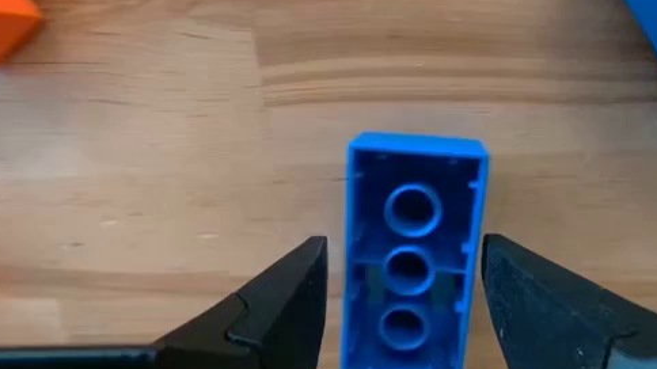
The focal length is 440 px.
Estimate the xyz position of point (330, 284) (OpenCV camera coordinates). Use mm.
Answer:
(1, 32, 141)

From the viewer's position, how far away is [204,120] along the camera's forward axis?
135 millimetres

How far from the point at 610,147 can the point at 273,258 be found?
4.06 inches

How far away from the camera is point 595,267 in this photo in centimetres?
12.0

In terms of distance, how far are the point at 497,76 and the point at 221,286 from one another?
10.8 centimetres

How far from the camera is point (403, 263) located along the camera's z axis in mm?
107

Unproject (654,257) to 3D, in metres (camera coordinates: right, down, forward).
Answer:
(0.092, 0.020, 0.115)

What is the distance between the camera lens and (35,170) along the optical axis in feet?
0.503

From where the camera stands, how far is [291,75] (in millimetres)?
125

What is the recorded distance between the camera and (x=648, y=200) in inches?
4.41

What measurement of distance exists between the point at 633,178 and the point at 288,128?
97mm

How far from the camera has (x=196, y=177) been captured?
141 millimetres

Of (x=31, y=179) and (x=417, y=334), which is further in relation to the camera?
(x=31, y=179)

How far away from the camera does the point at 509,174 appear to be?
0.390 feet

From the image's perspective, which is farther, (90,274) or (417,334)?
(90,274)

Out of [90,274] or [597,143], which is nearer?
[597,143]

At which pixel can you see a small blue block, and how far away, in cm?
[410,258], 10.7 cm

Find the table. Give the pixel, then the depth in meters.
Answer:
[197,136], 0.137 meters

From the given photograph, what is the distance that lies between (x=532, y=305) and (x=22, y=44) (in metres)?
0.159
